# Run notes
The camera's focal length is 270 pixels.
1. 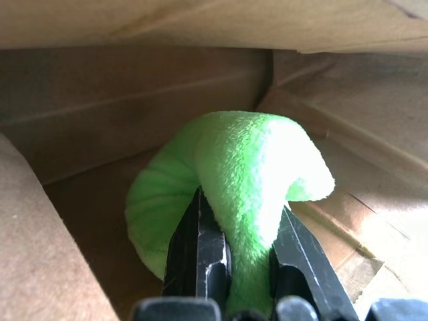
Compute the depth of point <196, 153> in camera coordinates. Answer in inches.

3.2

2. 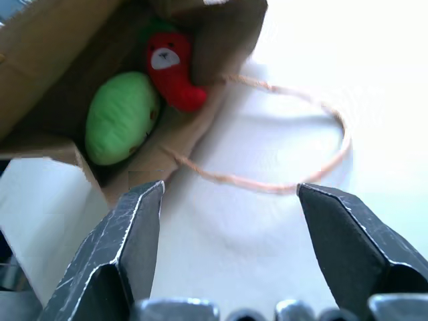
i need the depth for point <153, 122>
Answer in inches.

9.0

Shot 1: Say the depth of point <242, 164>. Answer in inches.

2.7

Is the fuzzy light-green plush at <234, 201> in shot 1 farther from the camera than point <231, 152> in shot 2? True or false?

False

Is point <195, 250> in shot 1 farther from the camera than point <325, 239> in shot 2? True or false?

False

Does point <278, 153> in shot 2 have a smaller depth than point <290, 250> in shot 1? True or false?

False

